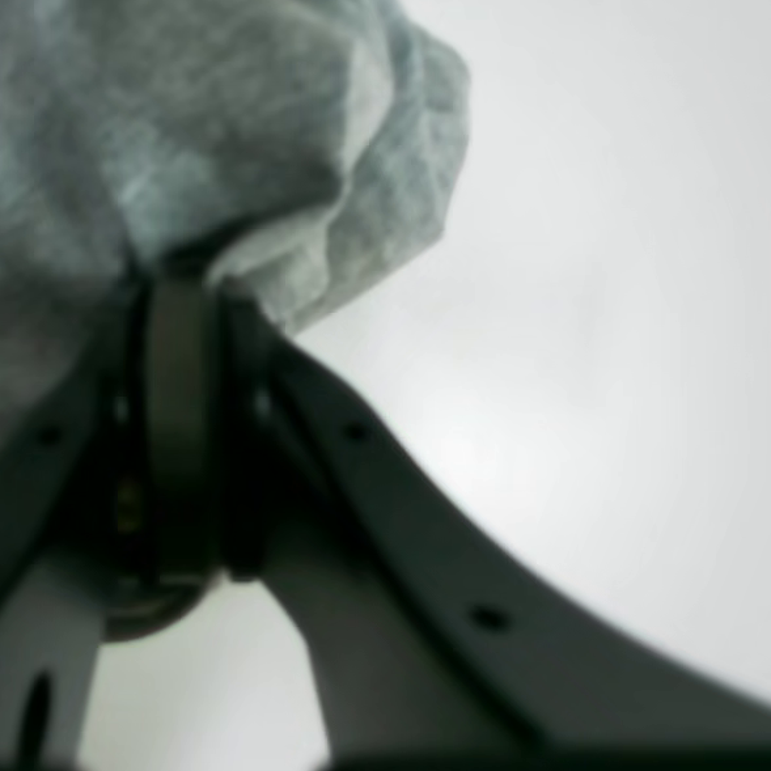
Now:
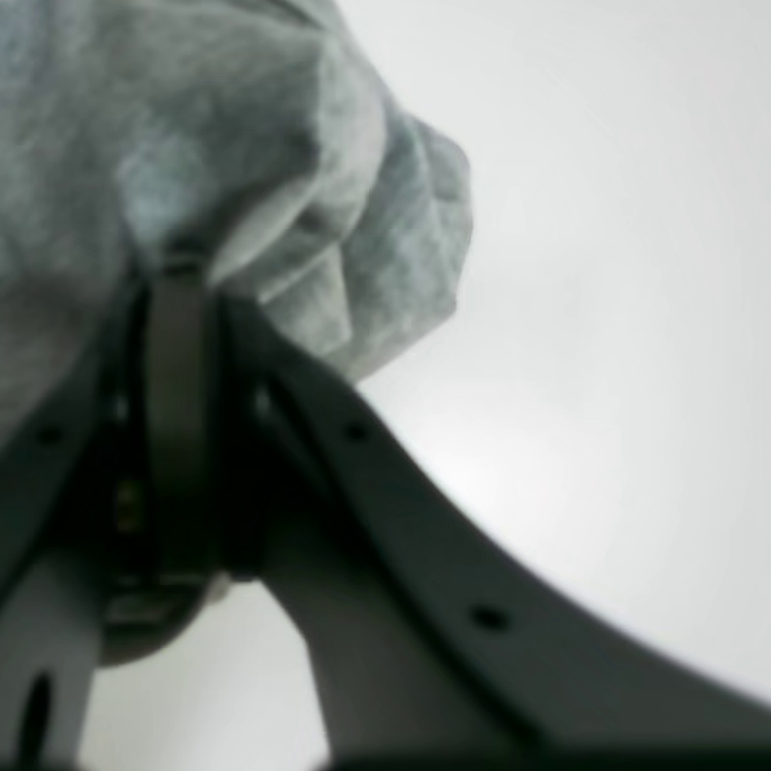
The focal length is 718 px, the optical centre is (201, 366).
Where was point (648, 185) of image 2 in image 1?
[656, 111]
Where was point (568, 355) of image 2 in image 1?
[567, 294]
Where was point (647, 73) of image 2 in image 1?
out of view
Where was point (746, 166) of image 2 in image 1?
[761, 92]
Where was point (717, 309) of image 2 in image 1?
[726, 246]
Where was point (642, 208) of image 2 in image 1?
[648, 136]
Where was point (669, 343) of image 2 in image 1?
[674, 282]
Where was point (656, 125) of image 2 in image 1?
[666, 45]
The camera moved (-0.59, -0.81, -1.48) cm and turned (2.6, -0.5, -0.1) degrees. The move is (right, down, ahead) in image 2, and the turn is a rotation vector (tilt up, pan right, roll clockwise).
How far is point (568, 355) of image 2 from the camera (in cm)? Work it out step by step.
In image 1: (567, 294)
Lens distortion: small
Without the rotation = (567, 294) rotated by (-2.6, 0.5, 0.1) degrees = (574, 327)
Disparity in y = 327 - 355 = -28 px
Pixels from centre = 327 - 366 = -39 px
Depth = (focal length * move down - pixels from centre * move ahead) / disparity = (718 * (-0.81) - (-39) * (-1.48)) / (-28) = (-581.58 - 57.72) / (-28) = -639.3 / (-28) = 22.8 cm
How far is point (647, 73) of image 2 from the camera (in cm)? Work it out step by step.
In image 1: out of view, so can't triangulate
Depth: about 22.7 cm
